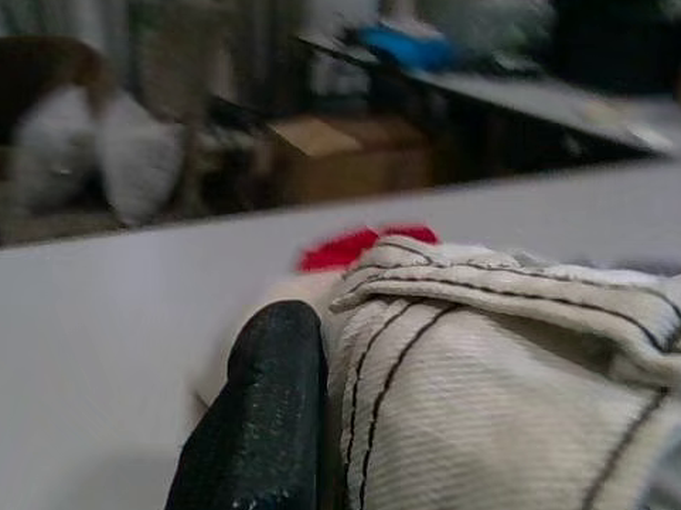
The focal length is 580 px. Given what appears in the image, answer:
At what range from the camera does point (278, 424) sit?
0.061 meters

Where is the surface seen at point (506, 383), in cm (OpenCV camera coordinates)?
(1.8, 1.4, 6.2)

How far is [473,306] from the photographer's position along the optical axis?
0.243 feet

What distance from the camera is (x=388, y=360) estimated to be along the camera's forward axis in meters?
0.069

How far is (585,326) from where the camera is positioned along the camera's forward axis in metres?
0.064

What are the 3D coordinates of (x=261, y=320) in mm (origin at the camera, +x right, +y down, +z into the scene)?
(-12, 10, 86)

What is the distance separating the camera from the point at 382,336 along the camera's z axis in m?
0.074

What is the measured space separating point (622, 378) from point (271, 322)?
4.5 cm

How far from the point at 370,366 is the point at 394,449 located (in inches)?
0.46

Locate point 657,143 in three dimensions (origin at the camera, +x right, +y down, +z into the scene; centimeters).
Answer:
(51.1, -17.8, 96.4)

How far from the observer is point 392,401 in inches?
2.55

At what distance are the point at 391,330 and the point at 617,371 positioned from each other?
26mm

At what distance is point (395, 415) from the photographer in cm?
6.4

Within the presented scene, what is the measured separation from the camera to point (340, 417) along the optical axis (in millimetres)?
72

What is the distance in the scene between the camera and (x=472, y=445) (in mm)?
58
